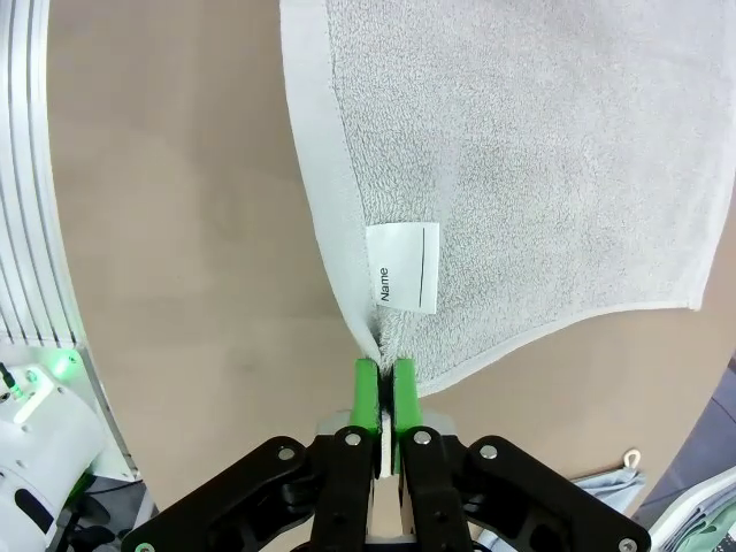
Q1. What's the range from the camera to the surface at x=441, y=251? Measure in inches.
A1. ~8.8 in

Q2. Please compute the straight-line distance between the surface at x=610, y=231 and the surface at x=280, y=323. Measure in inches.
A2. ~8.7 in

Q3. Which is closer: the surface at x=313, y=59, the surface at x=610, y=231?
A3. The surface at x=313, y=59

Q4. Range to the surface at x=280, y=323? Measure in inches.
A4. ~10.1 in

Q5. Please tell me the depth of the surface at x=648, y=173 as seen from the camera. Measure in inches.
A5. ~8.8 in

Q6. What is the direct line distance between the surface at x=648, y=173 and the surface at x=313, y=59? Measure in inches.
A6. ~8.5 in

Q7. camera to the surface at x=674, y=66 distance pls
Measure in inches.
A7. ~7.6 in

